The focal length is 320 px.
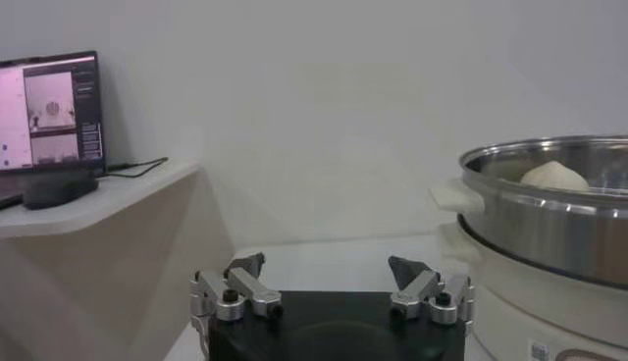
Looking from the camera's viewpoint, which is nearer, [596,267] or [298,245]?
[596,267]

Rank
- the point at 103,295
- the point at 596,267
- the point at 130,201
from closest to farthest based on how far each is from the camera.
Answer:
the point at 596,267, the point at 130,201, the point at 103,295

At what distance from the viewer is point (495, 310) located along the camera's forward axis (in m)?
0.340

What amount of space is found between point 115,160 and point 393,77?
0.640m

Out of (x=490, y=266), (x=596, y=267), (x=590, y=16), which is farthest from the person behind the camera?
(x=590, y=16)

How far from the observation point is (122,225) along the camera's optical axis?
2.508ft

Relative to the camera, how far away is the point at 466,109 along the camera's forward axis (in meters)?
0.652

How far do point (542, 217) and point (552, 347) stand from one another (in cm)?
12.5

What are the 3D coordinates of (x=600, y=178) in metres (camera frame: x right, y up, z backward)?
(0.388, 0.011, -0.435)

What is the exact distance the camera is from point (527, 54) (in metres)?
0.621

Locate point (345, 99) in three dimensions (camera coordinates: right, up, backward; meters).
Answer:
(0.065, 0.177, -0.665)

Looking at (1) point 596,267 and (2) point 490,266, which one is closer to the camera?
(1) point 596,267

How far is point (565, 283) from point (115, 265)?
34.63 inches

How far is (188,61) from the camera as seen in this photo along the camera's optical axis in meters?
0.675

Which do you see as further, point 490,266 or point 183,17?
point 183,17

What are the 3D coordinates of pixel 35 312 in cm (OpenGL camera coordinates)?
(-73.1, -33.2, -84.4)

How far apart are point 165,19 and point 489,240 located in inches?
27.98

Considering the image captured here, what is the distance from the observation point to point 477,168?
0.431 m

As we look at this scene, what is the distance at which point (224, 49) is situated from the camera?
66.3 centimetres

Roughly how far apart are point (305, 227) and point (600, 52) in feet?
2.190

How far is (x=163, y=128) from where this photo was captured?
27.90 inches

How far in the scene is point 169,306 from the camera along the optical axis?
80.2cm

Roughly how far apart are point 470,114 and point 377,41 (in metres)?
0.238
